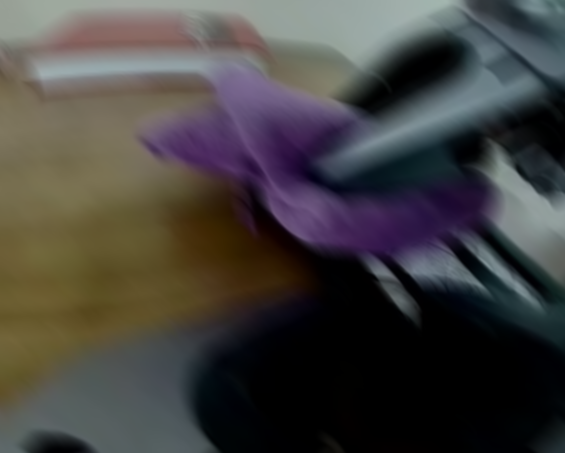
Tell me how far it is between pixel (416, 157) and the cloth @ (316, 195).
My estimate is 4.9 centimeters.
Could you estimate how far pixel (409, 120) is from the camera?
Maybe 9.6 centimeters.
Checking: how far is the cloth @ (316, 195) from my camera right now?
12.5 centimeters.
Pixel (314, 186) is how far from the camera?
It's 12.8 centimeters away.
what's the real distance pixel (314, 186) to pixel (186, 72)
Roughly 22.0 centimeters in a straight line.
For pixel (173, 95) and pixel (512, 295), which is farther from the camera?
That would be pixel (173, 95).
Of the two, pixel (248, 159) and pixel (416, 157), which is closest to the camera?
Pixel (416, 157) is nearer the lens.
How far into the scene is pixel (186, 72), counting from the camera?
Approximately 25.5 centimeters.
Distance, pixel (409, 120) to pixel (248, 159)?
Roughly 7.9 centimeters in a straight line.
